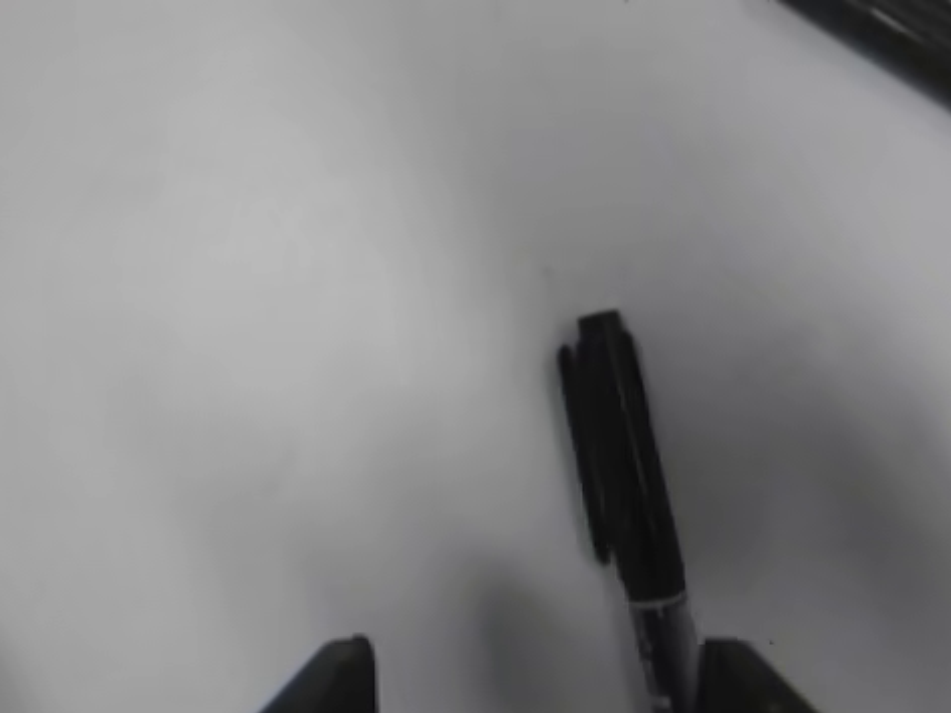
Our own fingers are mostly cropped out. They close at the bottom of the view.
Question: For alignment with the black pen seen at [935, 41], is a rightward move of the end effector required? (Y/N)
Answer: Y.

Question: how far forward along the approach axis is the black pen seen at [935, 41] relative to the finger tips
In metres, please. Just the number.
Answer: 0.073

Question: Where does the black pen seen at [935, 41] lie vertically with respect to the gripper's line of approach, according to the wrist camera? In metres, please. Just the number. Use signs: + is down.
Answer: -0.076

